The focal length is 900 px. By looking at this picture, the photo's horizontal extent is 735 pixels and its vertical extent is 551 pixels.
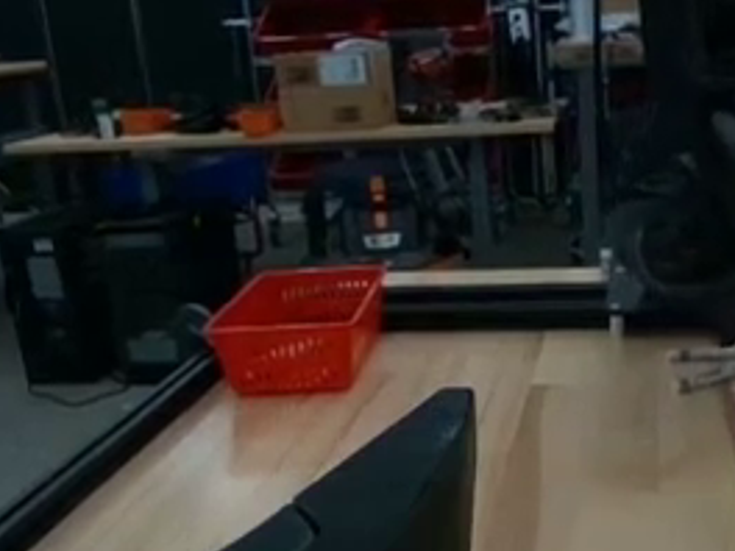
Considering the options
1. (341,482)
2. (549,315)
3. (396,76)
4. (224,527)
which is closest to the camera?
(341,482)

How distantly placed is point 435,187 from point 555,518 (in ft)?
8.223

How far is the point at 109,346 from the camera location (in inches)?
119.47

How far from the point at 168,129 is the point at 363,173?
63.9cm

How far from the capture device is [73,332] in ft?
9.871

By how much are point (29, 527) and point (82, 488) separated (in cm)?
4.6

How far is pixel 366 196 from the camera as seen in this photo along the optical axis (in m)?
2.697

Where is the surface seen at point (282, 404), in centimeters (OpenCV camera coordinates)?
(-5.8, 9.4, 68.0)

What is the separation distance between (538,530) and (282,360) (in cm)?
27.3

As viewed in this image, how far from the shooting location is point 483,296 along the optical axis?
820mm

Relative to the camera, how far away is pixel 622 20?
2.399m

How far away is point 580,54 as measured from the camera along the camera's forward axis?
2.280 m

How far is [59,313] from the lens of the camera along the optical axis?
3.008 metres

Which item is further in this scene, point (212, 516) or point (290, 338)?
point (290, 338)

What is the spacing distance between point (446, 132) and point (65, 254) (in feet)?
4.090

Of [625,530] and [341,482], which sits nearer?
[341,482]

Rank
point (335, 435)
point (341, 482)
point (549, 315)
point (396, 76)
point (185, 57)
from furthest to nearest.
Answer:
point (185, 57)
point (396, 76)
point (549, 315)
point (335, 435)
point (341, 482)

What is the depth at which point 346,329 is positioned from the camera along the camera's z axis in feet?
2.205

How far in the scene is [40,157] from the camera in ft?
10.099

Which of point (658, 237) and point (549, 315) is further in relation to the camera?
point (549, 315)

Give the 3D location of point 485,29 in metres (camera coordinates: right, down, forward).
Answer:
(0.459, -0.947, 3.449)

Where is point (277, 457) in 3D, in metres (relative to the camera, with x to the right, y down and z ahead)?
(-0.055, 0.117, 0.601)

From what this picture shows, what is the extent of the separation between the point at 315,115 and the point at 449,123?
0.386 meters
